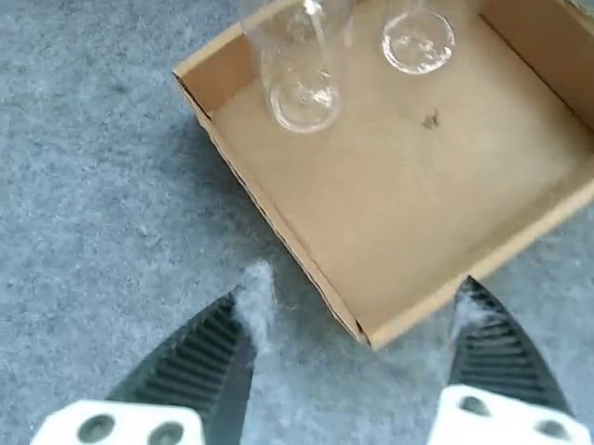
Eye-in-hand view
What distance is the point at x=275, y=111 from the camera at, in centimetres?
22.7 cm.

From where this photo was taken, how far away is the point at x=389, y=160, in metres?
0.214 m.

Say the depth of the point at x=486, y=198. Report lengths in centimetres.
20.3 cm.

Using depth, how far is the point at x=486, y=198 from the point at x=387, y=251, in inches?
2.1 in.

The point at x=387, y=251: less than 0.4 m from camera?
Yes.

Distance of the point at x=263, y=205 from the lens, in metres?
0.198 m.

